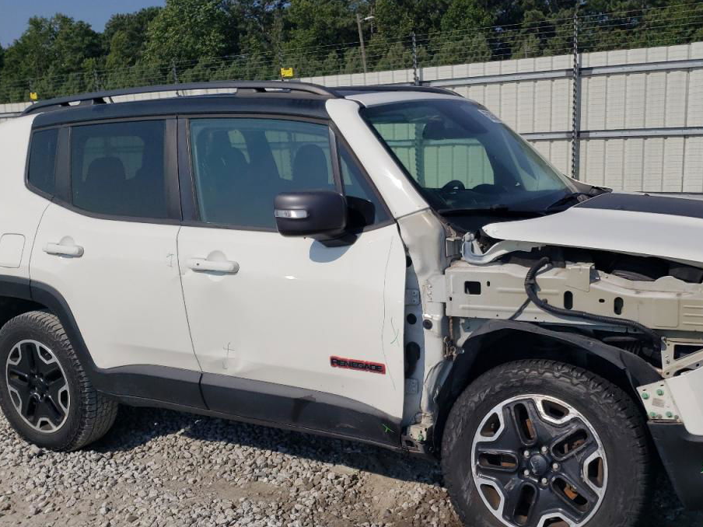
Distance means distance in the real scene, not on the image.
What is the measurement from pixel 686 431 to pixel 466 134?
1982 mm

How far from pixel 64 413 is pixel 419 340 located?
7.67 feet

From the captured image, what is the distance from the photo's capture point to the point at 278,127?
390cm

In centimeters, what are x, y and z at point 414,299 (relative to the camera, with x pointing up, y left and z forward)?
(-15, -26, 336)

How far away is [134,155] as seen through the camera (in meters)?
4.34

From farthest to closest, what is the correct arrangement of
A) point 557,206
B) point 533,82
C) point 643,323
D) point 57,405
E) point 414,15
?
point 414,15
point 533,82
point 57,405
point 557,206
point 643,323

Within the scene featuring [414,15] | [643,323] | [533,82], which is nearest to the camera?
[643,323]

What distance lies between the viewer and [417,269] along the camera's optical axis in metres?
3.35

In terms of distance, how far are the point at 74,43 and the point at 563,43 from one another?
73590 millimetres

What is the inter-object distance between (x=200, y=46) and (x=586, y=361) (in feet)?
230

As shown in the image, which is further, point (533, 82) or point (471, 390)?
point (533, 82)

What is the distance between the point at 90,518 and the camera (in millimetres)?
4048

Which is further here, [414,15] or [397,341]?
[414,15]

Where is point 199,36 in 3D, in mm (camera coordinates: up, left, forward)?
(19163, 12801, 70959)

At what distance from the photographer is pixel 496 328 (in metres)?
3.17

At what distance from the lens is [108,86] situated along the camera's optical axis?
23965 mm

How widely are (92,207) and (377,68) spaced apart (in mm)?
14595

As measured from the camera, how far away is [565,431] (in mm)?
3075

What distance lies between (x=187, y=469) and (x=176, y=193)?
1.54 meters

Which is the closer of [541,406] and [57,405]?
[541,406]

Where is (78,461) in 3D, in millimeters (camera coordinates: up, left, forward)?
(-1122, 1544, 4704)

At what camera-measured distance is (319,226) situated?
334cm

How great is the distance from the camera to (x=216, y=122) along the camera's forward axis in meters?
4.06
